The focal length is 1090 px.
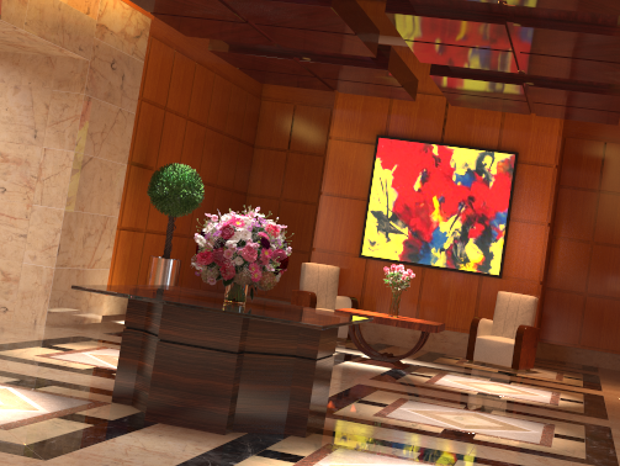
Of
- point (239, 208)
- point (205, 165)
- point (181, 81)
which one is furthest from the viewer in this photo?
point (239, 208)

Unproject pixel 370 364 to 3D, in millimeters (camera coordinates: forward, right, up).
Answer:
(12138, 671, -1441)

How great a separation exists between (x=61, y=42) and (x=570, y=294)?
30.4ft

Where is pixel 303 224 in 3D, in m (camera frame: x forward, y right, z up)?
(17.78, -0.09, 0.14)

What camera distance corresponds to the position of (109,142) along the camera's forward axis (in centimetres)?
1201

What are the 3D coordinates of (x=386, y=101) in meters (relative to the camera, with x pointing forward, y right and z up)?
(15.32, 1.08, 1.86)

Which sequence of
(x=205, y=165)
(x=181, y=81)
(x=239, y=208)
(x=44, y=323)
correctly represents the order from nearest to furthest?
(x=44, y=323), (x=181, y=81), (x=205, y=165), (x=239, y=208)

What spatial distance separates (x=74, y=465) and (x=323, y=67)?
808cm

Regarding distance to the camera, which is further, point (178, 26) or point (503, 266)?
point (503, 266)

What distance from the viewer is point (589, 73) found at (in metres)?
10.6

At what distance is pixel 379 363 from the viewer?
12.2 metres

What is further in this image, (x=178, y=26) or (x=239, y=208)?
(x=239, y=208)

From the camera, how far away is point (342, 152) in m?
15.4

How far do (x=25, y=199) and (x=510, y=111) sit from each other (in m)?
6.19

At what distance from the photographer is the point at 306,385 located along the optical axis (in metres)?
6.98

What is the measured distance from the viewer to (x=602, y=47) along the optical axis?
9.37m

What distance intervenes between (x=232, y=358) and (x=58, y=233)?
509 cm

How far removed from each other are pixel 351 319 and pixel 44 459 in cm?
256

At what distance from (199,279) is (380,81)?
15.8 ft

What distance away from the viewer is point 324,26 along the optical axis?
34.0 feet

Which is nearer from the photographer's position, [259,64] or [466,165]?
[259,64]

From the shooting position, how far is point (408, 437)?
7.57 metres

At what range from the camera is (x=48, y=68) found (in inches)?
448
